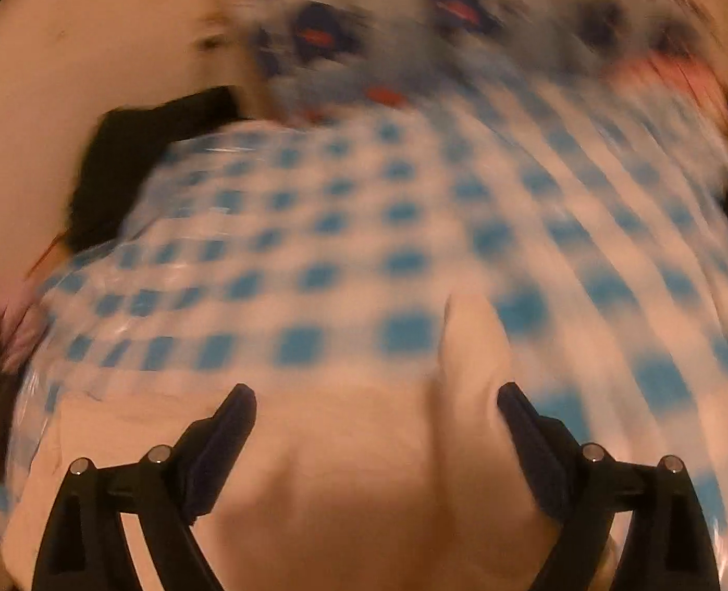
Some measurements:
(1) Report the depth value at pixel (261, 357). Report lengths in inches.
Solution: Roughly 13.0 in.
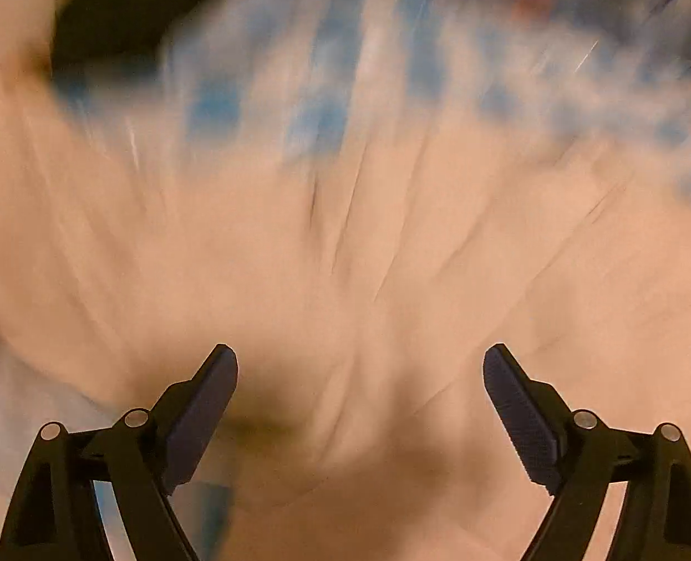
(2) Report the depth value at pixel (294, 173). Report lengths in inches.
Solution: Roughly 10.8 in.
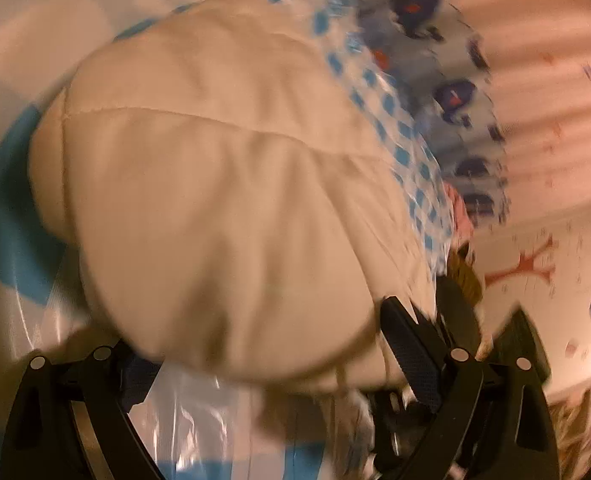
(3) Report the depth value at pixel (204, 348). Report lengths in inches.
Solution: Roughly 3.1 in.
